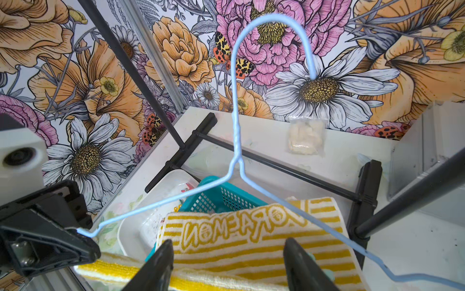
Prompt: Is the basket @ [225, 198] within a radius of 20 cm around the gripper fingertips? Return a boolean.
Response: false

